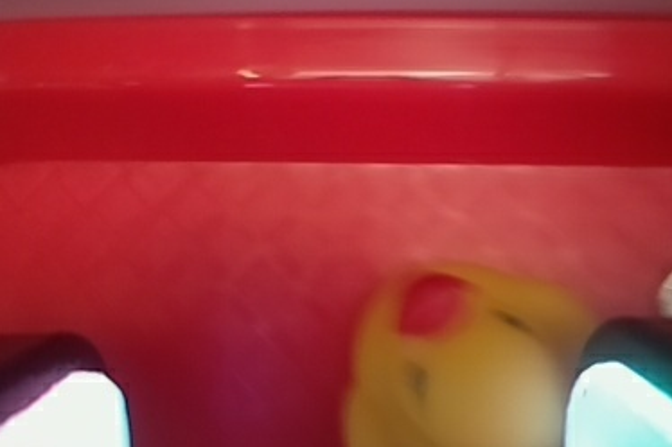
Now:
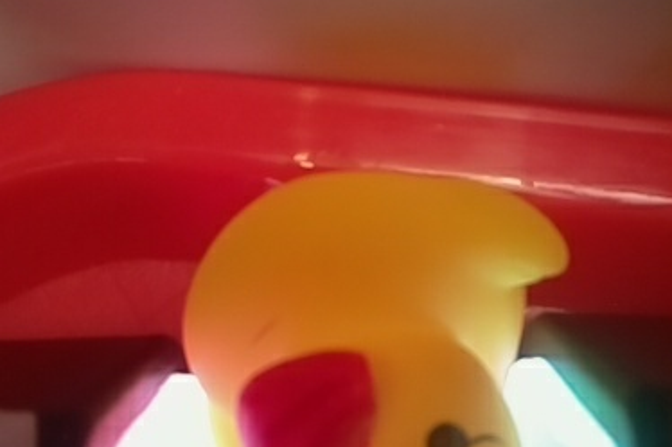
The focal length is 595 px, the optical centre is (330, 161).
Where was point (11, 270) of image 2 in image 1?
out of view
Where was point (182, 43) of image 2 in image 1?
out of view
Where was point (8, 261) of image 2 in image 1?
out of view
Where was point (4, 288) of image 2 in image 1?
out of view
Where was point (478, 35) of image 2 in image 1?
out of view
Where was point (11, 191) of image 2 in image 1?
out of view
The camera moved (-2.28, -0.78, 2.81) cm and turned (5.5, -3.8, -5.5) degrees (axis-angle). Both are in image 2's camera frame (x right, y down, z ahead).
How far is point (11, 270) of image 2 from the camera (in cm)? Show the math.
In image 1: out of view, so can't triangulate
Depth ≈ 7.5 cm
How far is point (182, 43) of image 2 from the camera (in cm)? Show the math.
In image 1: out of view, so can't triangulate
Depth ≈ 6.9 cm
